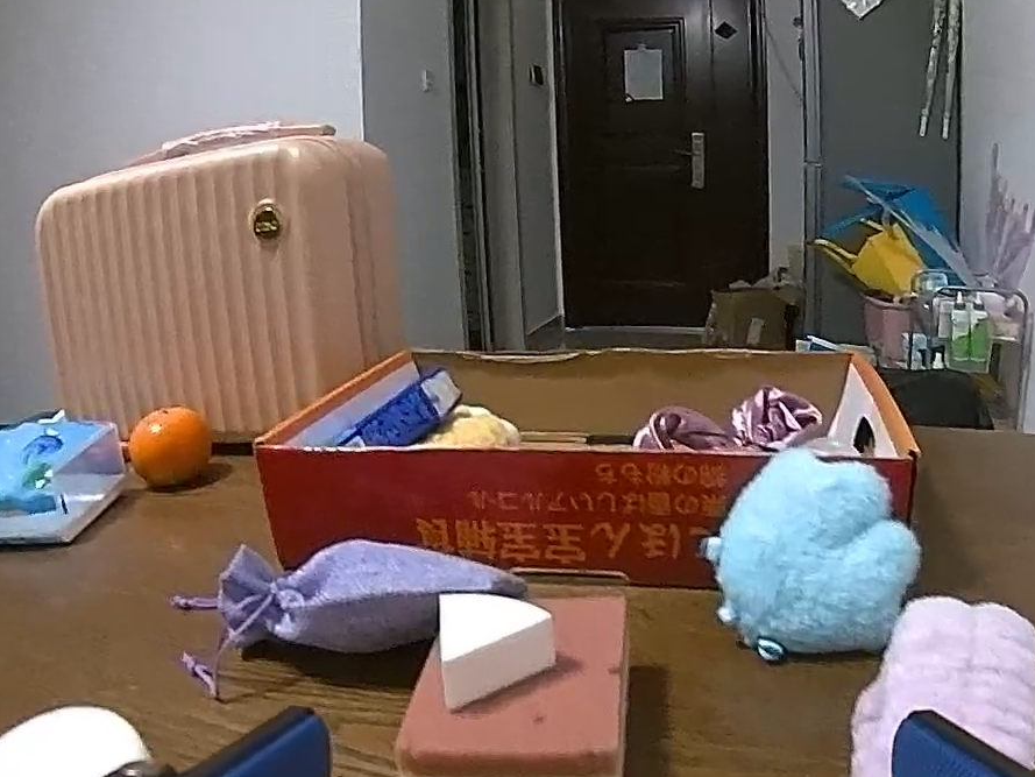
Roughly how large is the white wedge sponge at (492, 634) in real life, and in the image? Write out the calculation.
Actual size ≈ 3.4 cm
Edges: (489, 594), (498, 692)
Size in the image = √((498 - 489)² + (692 - 594)²) = 98 px
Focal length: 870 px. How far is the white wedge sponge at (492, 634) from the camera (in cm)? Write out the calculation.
Depth = focal length · actual size / size in the image = 870 · 3.4 / 98 = 30.2 cm
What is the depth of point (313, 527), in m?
0.435
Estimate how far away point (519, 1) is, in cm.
393.3
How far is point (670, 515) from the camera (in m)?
0.402
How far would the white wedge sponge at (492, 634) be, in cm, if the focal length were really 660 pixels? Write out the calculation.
Depth = focal length · actual size / size in the image = 660 · 3.4 / 98 = 22.9 cm
